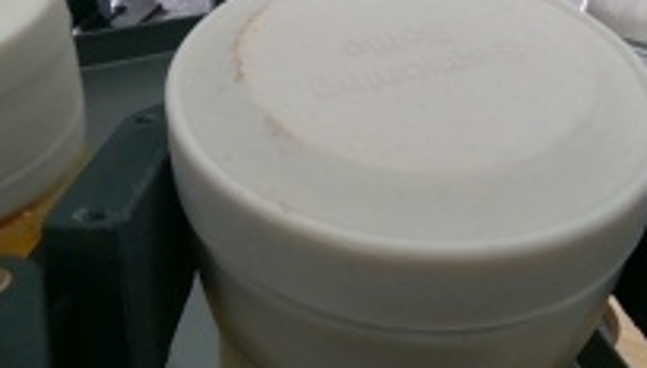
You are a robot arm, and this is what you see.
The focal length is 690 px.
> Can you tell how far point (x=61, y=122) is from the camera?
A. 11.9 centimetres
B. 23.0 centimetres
A. 11.9 centimetres
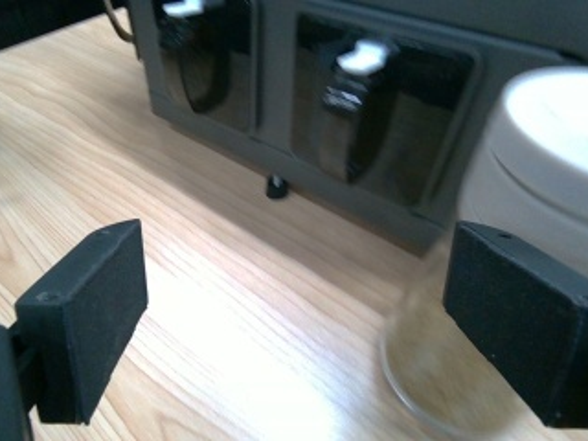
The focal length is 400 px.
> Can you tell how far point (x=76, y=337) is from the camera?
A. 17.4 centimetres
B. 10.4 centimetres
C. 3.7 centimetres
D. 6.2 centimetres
D. 6.2 centimetres
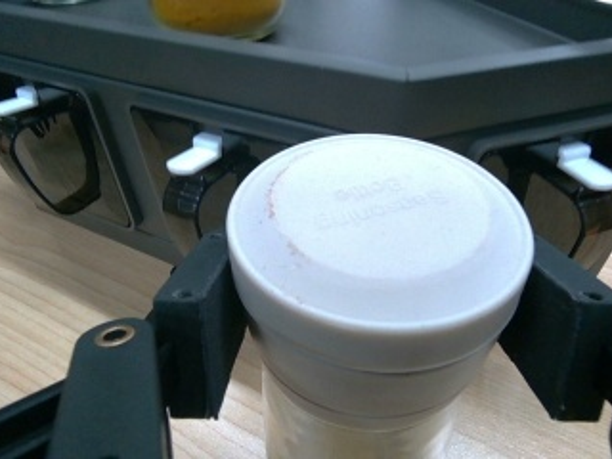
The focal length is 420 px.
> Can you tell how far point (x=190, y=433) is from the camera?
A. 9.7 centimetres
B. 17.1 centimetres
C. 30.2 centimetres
B. 17.1 centimetres
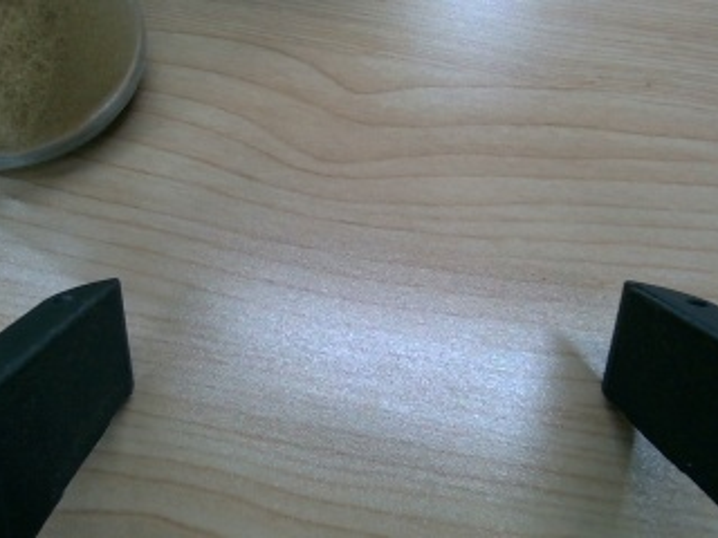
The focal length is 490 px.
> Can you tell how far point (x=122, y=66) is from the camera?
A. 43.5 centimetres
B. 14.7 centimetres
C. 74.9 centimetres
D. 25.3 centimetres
B. 14.7 centimetres
